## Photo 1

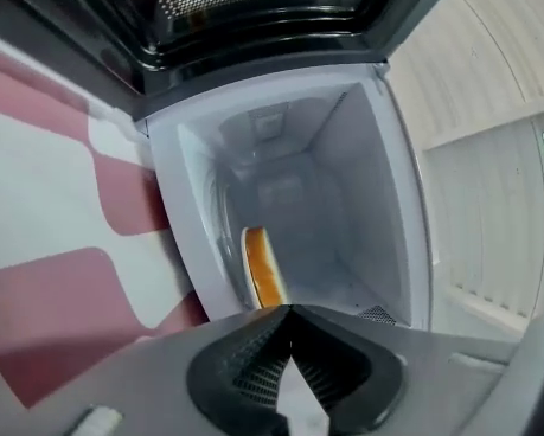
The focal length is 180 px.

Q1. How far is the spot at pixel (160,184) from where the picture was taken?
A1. 14.8cm.

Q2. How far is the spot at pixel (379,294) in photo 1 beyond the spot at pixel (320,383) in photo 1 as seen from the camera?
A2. 14.4cm.

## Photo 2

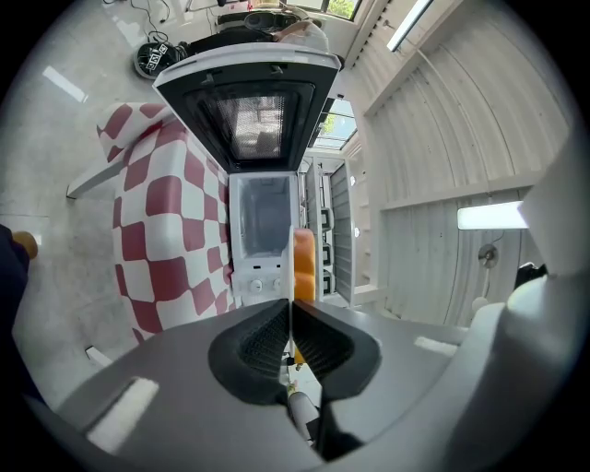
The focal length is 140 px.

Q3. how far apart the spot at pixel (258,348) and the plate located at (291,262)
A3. 6.7cm.

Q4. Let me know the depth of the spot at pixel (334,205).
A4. 206.9cm.

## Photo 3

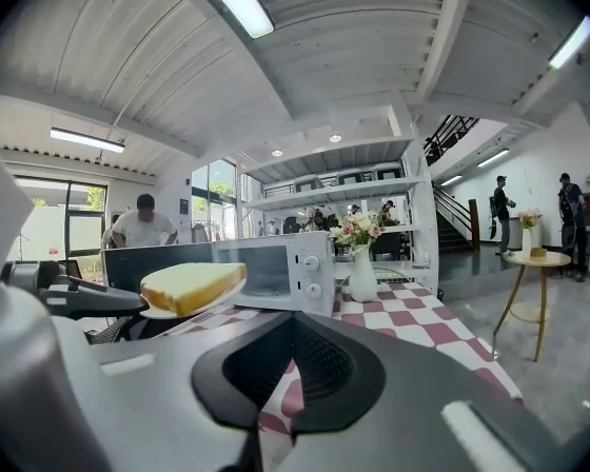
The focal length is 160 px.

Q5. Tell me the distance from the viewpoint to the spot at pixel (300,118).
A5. 200.1cm.

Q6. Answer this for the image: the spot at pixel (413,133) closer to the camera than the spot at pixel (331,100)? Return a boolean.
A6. True

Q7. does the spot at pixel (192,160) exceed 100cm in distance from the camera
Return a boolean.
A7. True

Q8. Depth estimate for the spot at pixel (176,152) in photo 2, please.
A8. 17.9cm.

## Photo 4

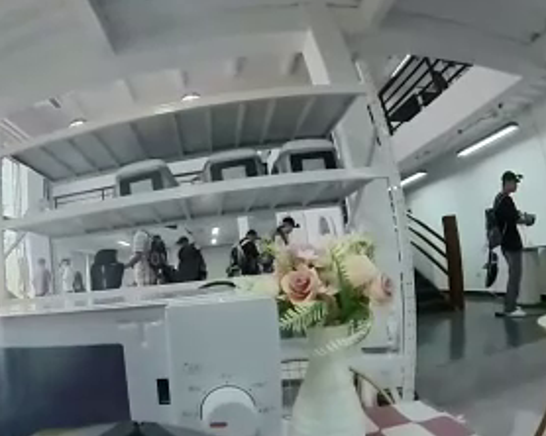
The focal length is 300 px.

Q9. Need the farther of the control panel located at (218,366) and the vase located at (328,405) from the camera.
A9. The vase.

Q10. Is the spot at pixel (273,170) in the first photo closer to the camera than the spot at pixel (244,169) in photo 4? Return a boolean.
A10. True

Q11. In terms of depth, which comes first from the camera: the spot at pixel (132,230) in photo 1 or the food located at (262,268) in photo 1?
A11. The spot at pixel (132,230) in photo 1.

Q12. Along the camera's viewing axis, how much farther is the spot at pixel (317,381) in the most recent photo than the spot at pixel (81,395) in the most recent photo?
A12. 15.3cm.

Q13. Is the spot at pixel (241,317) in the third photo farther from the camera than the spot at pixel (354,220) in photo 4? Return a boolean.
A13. False

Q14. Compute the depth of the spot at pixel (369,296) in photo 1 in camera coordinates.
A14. 23.0cm.

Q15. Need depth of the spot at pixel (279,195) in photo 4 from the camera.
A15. 156.4cm.

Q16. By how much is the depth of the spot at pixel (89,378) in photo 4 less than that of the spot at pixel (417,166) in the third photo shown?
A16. 107.0cm.

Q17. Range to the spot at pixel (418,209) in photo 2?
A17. 159.6cm.

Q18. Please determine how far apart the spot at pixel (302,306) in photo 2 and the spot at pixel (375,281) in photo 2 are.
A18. 268.7cm.

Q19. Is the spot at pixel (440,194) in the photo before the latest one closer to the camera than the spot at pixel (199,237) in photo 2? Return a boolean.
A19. False

